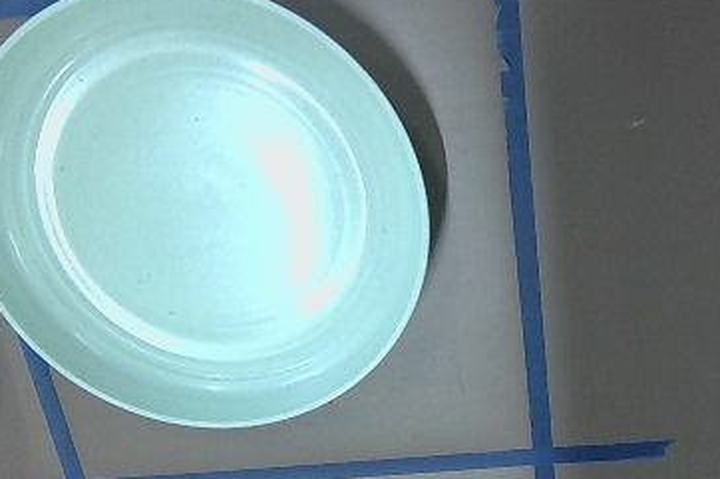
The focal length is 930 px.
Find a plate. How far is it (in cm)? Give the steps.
Location: (189, 193)
Edges: (18, 29), (364, 375)
Span in pixels = sqrt((364 - 18)^2 + (375 - 29)^2) = 489 px
True span ≈ 19.5 cm
Distance = focal length * true span / span in pixels = 930 * 19.5 / 489 = 37.1 cm
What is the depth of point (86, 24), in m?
0.362
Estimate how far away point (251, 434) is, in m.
0.456
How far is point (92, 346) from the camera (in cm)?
42.0
